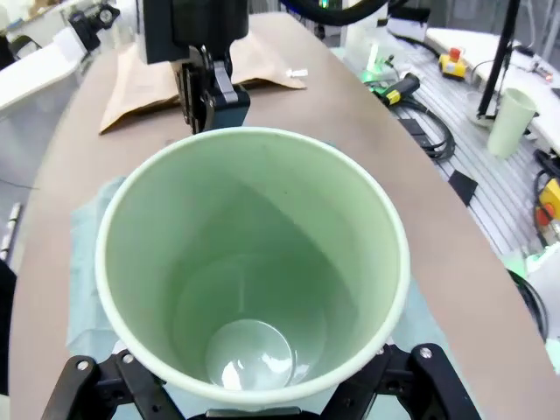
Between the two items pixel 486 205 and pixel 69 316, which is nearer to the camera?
pixel 69 316

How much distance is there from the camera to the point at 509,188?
0.557 metres

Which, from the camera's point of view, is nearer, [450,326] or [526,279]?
[450,326]

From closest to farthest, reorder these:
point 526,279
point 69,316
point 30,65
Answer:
point 69,316 < point 526,279 < point 30,65

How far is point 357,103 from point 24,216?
6.840 feet

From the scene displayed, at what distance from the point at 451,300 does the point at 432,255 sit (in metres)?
0.057

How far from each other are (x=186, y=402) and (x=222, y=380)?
0.104 m

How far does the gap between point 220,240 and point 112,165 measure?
378mm

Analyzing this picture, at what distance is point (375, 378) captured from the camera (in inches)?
3.39

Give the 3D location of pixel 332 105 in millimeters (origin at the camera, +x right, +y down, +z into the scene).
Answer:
(98, -183, 497)

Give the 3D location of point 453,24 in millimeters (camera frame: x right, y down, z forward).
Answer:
(2084, -2218, 2781)

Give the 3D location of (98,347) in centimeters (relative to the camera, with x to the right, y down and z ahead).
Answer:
(-16.7, 12.5, 25.2)

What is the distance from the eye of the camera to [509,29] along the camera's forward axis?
0.417 m

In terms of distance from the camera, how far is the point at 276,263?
15.8 cm

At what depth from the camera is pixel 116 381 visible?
8.5 cm

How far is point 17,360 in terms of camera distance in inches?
9.89

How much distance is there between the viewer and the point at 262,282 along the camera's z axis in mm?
169

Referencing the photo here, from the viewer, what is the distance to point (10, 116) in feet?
5.158

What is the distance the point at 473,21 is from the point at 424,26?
1.485 meters

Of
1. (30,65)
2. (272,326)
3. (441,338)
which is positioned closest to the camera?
(272,326)

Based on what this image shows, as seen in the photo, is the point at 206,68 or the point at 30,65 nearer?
the point at 206,68

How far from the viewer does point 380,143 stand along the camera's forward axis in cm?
43.5

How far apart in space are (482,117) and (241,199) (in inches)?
27.96
